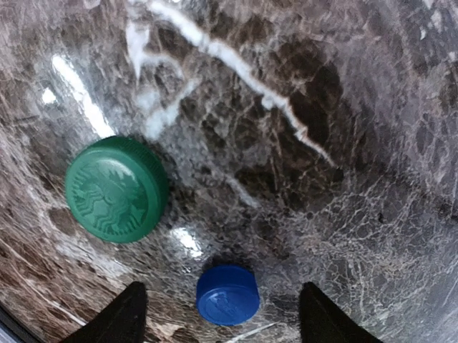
If things can only be pushed rightward in the camera's view, which of the green cap at pixel (117,187) or the dark blue cap at pixel (227,296) should be pushed to widen the gap between them?
the dark blue cap
If the photo were cut vertically halfway between the green cap at pixel (117,187) and the dark blue cap at pixel (227,296), would the dark blue cap at pixel (227,296) be on the right or left piece?
right
